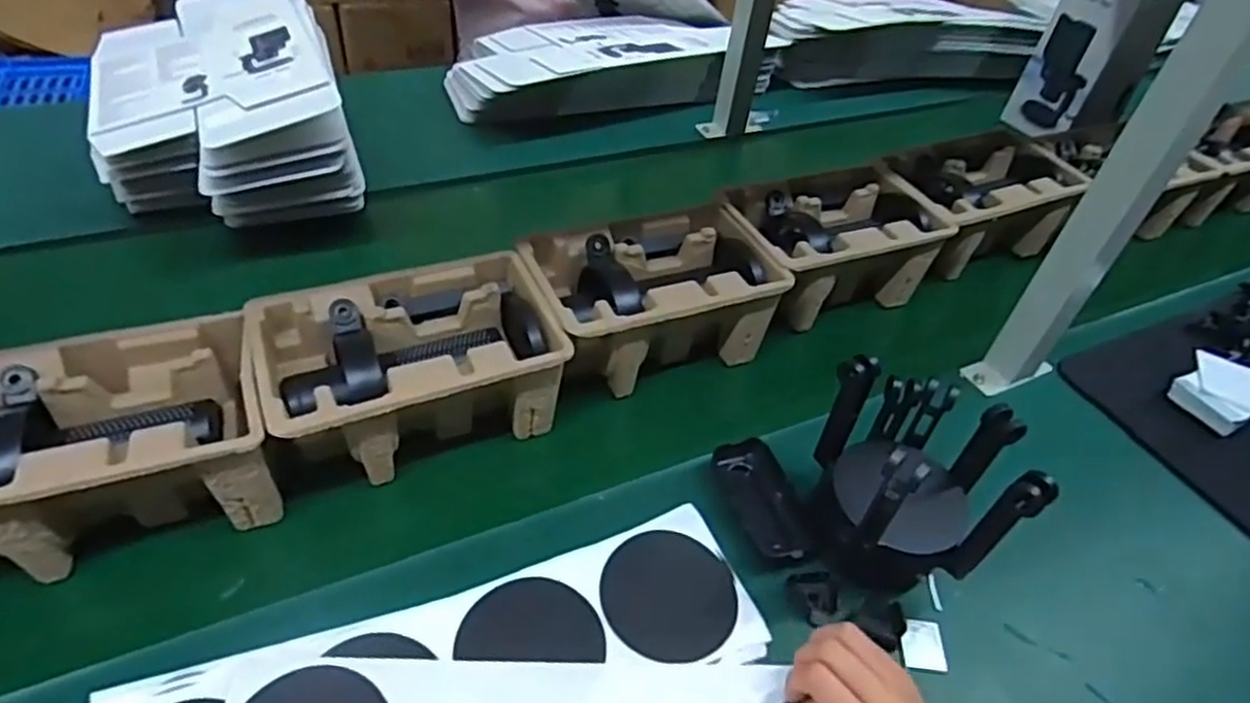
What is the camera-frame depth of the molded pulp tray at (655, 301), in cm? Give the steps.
Opposite edges: (566, 333), (790, 270)
Actual size across the view ≈ 22.3 cm
Size in the image = sqrt((790 - 566)^2 + (333 - 270)^2) = 233 px
Focal length ≈ 710 px
Distance from the camera = focal length * actual size / size in the image = 710 * 22.3 / 233 = 68.0 cm
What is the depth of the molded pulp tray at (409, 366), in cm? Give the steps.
Opposite edges: (260, 404), (572, 342)
Actual size across the view ≈ 26.2 cm
Size in the image = sqrt((572 - 260)^2 + (404 - 342)^2) = 318 px
Distance from the camera = focal length * actual size / size in the image = 710 * 26.2 / 318 = 58.5 cm
